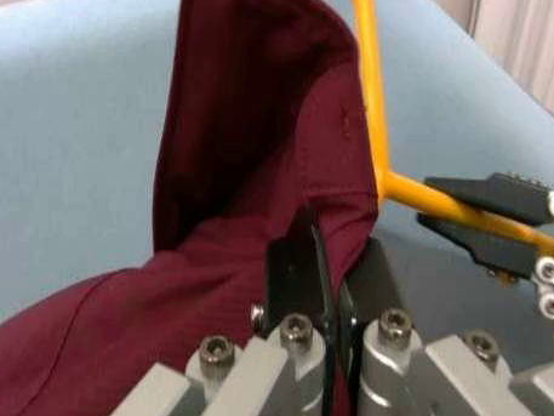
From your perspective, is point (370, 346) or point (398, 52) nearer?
point (370, 346)

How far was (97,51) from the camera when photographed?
483 mm

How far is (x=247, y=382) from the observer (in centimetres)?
7.3

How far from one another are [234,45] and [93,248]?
0.46 meters

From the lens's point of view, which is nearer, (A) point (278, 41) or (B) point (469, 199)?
(A) point (278, 41)

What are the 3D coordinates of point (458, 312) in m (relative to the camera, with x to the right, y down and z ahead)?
(0.260, 0.112, 0.555)

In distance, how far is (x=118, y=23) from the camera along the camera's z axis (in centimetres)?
50.1

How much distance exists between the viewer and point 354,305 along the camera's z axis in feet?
0.33

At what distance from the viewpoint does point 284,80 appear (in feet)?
0.48

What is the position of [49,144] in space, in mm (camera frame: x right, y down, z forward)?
(-274, -57, 473)

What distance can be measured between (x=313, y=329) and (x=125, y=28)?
493 mm

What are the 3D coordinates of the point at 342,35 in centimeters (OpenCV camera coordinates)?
(2.2, -4.4, 13.8)

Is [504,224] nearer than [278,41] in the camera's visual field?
No

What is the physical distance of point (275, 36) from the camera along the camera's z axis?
5.50 inches

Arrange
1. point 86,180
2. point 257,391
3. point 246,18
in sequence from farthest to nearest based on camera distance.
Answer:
point 86,180, point 246,18, point 257,391

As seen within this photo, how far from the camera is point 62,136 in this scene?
47.9cm

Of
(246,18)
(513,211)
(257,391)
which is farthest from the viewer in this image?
(513,211)

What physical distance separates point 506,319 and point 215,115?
0.53 metres

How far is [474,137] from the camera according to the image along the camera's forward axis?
1.834 feet

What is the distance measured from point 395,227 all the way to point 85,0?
553 mm

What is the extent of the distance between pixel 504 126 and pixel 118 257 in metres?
0.55

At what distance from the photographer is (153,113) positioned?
535 mm
